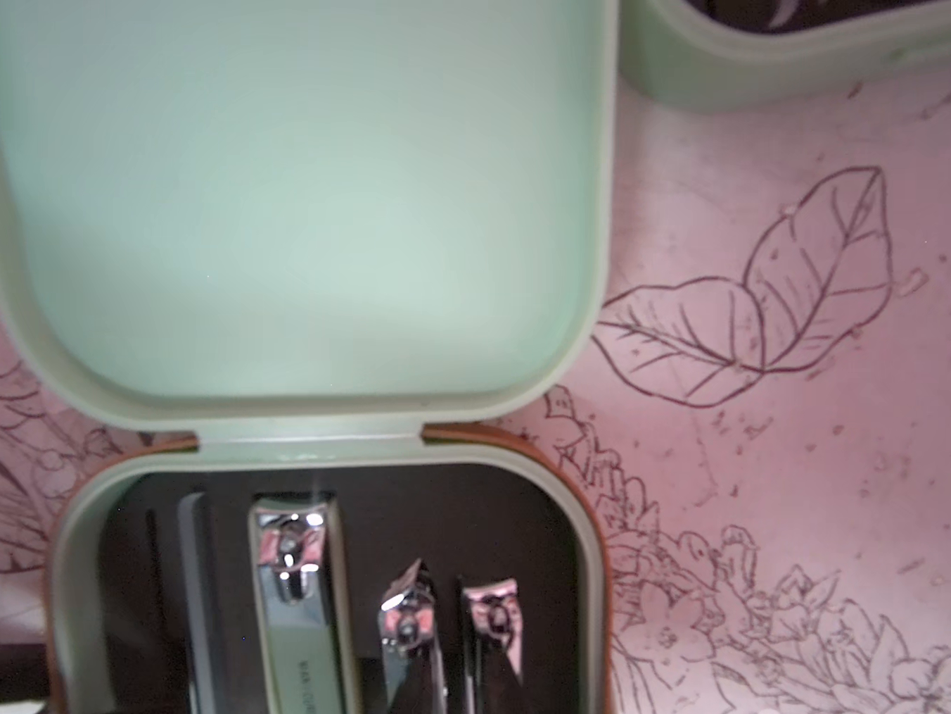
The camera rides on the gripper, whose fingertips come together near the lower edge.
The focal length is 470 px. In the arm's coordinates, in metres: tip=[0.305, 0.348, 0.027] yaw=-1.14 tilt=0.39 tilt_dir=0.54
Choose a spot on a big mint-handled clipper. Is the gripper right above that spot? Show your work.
Big mint-handled clipper: pixel (302, 658)
Going straight down, the gripper lands at: (458, 671)
Gap right in the picture ≈ -0.032 m
Gap up in the picture ≈ 0.004 m
Picture right, in the arm's axes = (cos(yaw), sin(yaw)) = (cos(-1.14), sin(-1.14)) = (0.418, -0.909)
Picture up, in the arm's axes = (-sin(yaw), cos(yaw)) = (0.909, 0.418)
Move = gap right × picture right + gap up × picture up = -0.032 × (0.418, -0.909) + 0.004 × (0.909, 0.418) = (-0.010, 0.031) m
New position = tip + move = (0.305, 0.348) + (-0.010, 0.031) = (0.295, 0.379) m
Length of the move = √((-0.010)² + 0.031²) = 0.033 m
Lined up (within 0.02 m)? 0.033 ≥ 0.02, so no
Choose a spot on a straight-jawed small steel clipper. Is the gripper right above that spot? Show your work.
Straight-jawed small steel clipper: pixel (492, 608)
Going straight down, the gripper lands at: (458, 671)
Gap right in the picture ≈ 0.007 m
Gap up in the picture ≈ 0.013 m
Picture right, in the arm's axes = (cos(yaw), sin(yaw)) = (cos(-1.14), sin(-1.14)) = (0.418, -0.909)
Picture up, in the arm's axes = (-sin(yaw), cos(yaw)) = (0.909, 0.418)
Move = gap right × picture right + gap up × picture up = 0.007 × (0.418, -0.909) + 0.013 × (0.909, 0.418) = (0.015, -0.001) m
New position = tip + move = (0.305, 0.348) + (0.015, -0.001) = (0.320, 0.347) m
Length of the move = √(0.015² + (-0.001)²) = 0.015 m
Lined up (within 0.02 m)? 0.015 < 0.02, so yes
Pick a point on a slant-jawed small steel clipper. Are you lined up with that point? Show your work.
Slant-jawed small steel clipper: pixel (409, 608)
Going straight down, the gripper lands at: (458, 671)
Gap right in the picture ≈ -0.010 m
Gap up in the picture ≈ 0.014 m
Picture right, in the arm's axes = (cos(yaw), sin(yaw)) = (cos(-1.14), sin(-1.14)) = (0.418, -0.909)
Picture up, in the arm's axes = (-sin(yaw), cos(yaw)) = (0.909, 0.418)
Move = gap right × picture right + gap up × picture up = -0.010 × (0.418, -0.909) + 0.014 × (0.909, 0.418) = (0.009, 0.015) m
New position = tip + move = (0.305, 0.348) + (0.009, 0.015) = (0.314, 0.363) m
Length of the move = √(0.009² + 0.015²) = 0.017 m
Lined up (within 0.02 m)? 0.017 < 0.02, so yes
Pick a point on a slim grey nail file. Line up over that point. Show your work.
Slim grey nail file: pixel (196, 586)
Going straight down, the gripper lands at: (458, 671)
Gap right in the picture ≈ -0.053 m
Gap up in the picture ≈ 0.018 m
Picture right, in the arm's axes = (cos(yaw), sin(yaw)) = (cos(-1.14), sin(-1.14)) = (0.418, -0.909)
Picture up, in the arm's axes = (-sin(yaw), cos(yaw)) = (0.909, 0.418)
Move = gap right × picture right + gap up × picture up = -0.053 × (0.418, -0.909) + 0.018 × (0.909, 0.418) = (-0.006, 0.056) m
New position = tip + move = (0.305, 0.348) + (-0.006, 0.056) = (0.299, 0.404) m
Length of the move = √((-0.006)² + 0.056²) = 0.056 m
Lined up before moving (within 0.02 m)? 0.056 ≥ 0.02, so no
